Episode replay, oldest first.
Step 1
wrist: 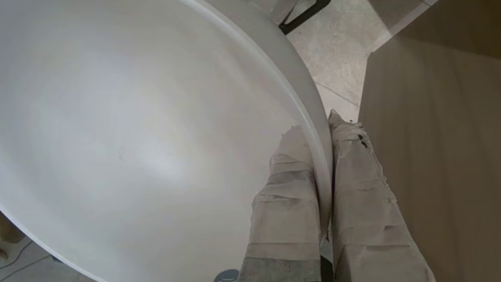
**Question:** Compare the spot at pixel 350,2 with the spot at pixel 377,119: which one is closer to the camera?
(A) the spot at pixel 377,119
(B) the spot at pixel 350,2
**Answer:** A

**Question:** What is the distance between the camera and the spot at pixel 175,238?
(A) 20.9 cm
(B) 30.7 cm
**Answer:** A

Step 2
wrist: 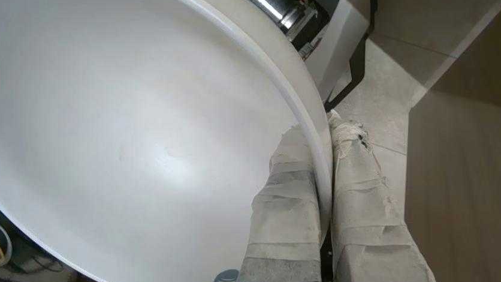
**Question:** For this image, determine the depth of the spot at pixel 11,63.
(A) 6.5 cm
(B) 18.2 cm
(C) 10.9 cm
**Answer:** B

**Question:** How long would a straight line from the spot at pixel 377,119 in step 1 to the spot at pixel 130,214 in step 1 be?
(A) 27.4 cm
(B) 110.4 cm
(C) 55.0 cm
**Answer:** C

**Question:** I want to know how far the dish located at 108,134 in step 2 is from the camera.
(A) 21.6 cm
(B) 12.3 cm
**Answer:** A

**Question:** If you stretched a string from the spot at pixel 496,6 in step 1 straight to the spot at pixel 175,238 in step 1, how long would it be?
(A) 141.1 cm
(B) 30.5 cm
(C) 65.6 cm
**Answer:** C

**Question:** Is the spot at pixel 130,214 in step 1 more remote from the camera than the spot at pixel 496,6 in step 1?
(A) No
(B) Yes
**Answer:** A

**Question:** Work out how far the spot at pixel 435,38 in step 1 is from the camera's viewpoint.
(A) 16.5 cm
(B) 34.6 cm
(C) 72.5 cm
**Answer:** C

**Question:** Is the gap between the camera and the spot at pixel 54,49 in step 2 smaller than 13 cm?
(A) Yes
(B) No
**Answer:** B

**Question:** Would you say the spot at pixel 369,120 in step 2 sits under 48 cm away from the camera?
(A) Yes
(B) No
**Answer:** B

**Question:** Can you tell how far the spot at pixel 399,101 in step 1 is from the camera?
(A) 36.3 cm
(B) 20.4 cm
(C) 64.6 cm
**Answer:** C

